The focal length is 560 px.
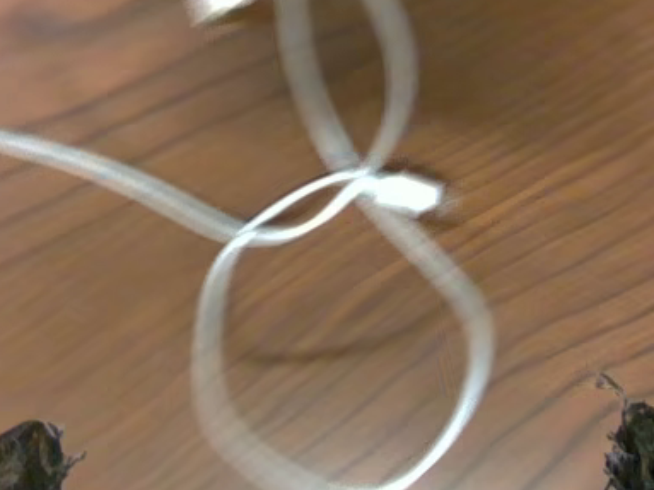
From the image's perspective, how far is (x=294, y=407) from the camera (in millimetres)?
210

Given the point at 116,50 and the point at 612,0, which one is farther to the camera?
the point at 116,50

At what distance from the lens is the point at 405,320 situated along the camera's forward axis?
0.669 feet

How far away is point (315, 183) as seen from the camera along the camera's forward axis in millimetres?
209

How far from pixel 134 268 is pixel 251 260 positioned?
0.162 feet

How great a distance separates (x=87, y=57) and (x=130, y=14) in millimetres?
24

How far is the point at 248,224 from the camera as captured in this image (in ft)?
0.70

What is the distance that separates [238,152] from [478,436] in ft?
0.46

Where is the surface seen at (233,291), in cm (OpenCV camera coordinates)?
(-3.7, 1.8, 21.4)

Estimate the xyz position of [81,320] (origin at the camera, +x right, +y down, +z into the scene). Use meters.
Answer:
(-0.101, 0.031, 0.225)

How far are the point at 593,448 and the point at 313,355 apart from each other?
105mm

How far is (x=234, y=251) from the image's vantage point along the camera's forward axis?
21.4 cm

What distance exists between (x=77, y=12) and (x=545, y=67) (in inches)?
7.19

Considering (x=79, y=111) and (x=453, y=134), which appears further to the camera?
(x=79, y=111)

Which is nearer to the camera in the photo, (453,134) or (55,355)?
(453,134)

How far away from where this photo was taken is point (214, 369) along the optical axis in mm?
215

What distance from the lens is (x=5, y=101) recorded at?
0.23m

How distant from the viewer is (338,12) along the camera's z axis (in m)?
0.21

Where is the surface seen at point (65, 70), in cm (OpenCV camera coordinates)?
(-10.7, -7.1, 22.6)

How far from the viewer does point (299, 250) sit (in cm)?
21.0

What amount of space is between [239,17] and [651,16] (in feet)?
0.48
